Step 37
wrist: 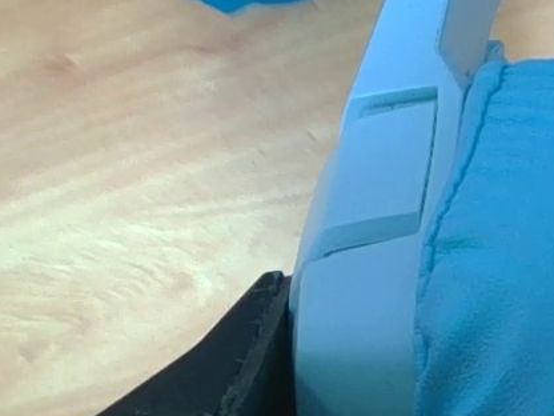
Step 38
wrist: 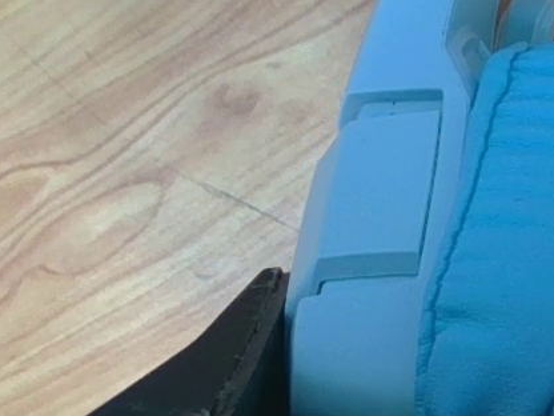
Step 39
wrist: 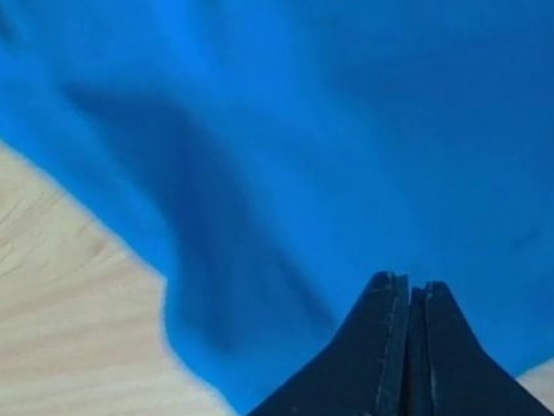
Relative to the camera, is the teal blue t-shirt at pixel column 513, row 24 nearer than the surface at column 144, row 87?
Yes.

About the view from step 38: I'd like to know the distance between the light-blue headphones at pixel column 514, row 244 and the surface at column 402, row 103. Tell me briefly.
Best guess: 0.029 m.

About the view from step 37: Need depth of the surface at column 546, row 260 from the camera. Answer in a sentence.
I'd say 0.106 m.

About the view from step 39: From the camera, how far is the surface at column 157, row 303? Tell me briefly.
0.286 m.

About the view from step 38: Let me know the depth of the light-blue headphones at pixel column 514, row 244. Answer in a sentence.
That's 0.103 m.

